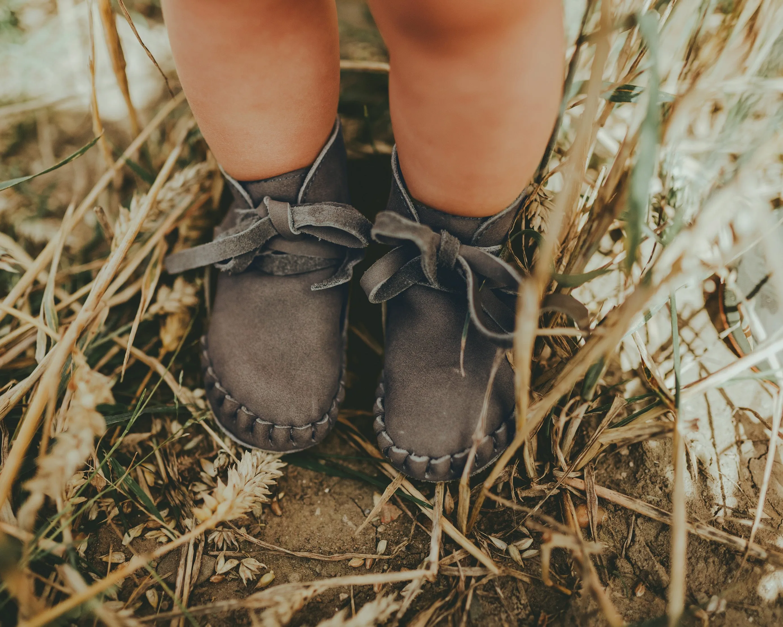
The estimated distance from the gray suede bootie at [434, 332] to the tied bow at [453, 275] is 25 mm.
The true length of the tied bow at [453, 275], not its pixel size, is 92 mm.
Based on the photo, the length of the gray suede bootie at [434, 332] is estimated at 138 mm.
